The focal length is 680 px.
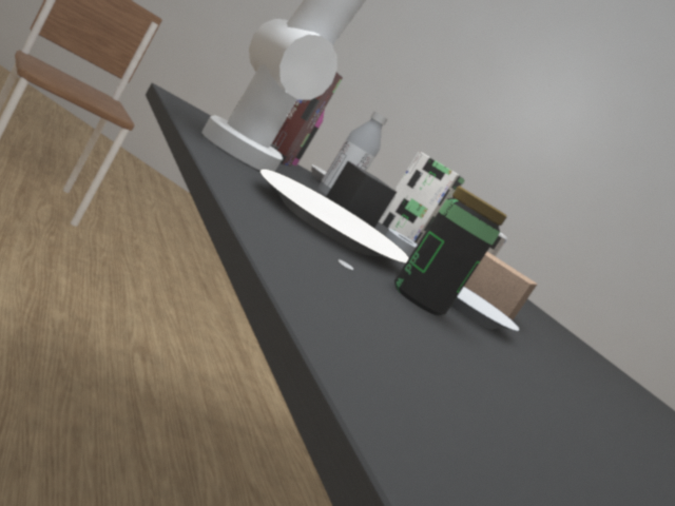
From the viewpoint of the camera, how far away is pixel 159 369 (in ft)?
6.49

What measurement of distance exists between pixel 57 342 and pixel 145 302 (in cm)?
56.9

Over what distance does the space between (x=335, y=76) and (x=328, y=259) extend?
0.67 metres

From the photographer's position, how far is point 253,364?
7.874ft

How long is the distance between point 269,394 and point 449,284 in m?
1.59

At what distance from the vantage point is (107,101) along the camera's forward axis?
2712mm

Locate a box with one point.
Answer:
(361, 194)

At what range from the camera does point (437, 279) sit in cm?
74.9

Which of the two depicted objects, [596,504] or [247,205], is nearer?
[596,504]

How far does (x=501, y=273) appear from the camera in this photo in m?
1.04

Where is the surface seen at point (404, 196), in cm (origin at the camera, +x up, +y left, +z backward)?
(11.1, -13.1, -132.8)

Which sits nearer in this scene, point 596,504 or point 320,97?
point 596,504

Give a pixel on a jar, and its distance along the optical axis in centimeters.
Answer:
(449, 252), 74.4 centimeters

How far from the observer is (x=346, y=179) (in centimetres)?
110.4

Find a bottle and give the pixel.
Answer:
[357, 150]

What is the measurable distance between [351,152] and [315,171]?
138 millimetres

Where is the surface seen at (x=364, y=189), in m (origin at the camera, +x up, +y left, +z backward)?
(0.100, -0.042, -1.067)

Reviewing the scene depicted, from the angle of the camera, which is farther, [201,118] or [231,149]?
[201,118]

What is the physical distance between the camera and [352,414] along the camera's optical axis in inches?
14.44

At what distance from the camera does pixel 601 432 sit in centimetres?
70.0
